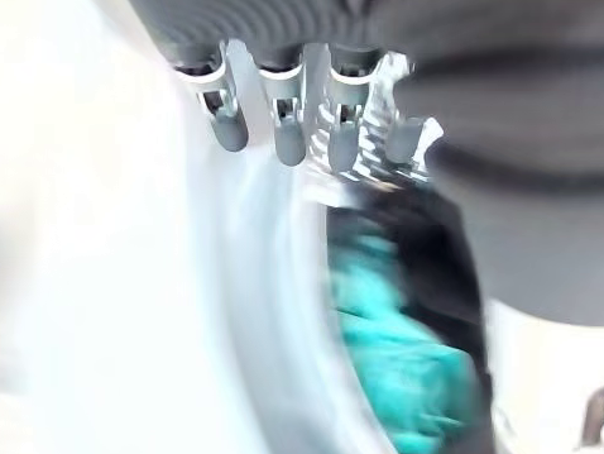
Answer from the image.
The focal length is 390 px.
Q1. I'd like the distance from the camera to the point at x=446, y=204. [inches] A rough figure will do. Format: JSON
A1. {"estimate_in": 6}

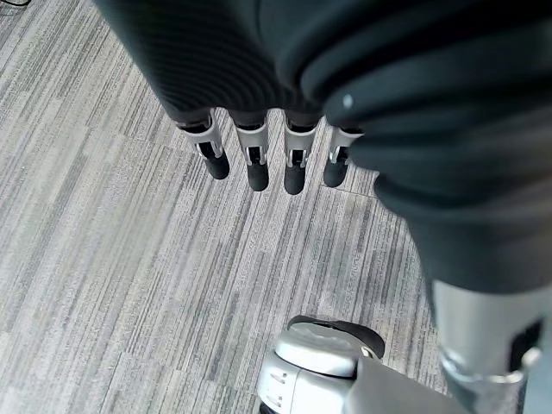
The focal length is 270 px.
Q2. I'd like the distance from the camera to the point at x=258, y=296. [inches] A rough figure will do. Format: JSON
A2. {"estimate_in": 21}

